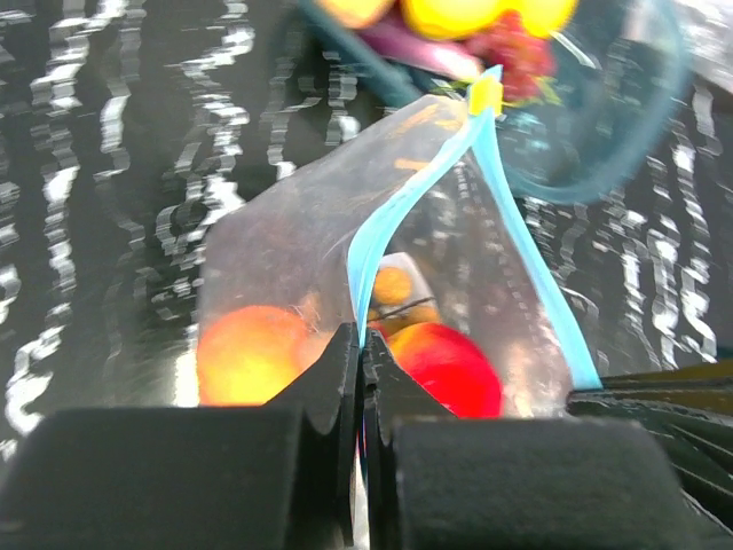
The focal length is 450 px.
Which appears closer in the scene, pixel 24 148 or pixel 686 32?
pixel 24 148

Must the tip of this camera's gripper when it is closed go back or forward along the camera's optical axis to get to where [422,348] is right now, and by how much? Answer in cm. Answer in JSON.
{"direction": "forward", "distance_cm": 7.3}

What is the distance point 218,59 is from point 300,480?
431 mm

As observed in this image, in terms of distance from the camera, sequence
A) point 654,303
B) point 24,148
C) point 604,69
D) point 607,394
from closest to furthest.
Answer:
1. point 607,394
2. point 24,148
3. point 654,303
4. point 604,69

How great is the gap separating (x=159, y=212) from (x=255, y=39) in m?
0.181

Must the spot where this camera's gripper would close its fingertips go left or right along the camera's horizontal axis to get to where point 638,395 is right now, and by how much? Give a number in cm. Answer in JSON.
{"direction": "right", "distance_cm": 10.5}

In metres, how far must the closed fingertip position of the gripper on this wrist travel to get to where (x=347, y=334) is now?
0.019

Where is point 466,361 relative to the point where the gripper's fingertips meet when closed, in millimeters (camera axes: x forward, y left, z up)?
(74, -51, -22)

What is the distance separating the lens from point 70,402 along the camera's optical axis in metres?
0.331

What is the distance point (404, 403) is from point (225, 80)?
39.0cm

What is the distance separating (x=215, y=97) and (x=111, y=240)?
0.491 feet

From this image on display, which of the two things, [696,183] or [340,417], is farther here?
[696,183]

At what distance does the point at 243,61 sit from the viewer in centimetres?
39.8

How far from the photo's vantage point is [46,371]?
33.1cm

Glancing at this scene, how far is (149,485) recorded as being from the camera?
0.030 meters

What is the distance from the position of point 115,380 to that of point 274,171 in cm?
21.1

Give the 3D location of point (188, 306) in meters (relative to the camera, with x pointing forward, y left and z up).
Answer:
(0.358, 0.145, -0.022)

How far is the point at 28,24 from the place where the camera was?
0.365 m

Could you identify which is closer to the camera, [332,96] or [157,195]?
[157,195]

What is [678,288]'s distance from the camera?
17.99 inches

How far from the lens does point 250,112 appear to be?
39.2cm

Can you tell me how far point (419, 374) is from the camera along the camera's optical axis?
212mm

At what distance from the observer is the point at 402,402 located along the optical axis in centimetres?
8.5

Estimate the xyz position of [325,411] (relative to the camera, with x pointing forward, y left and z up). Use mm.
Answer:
(78, 7, -23)

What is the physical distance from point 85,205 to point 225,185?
0.359 feet

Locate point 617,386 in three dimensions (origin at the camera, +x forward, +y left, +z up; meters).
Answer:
(0.179, -0.101, -0.043)

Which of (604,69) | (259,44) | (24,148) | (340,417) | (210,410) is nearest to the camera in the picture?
(210,410)
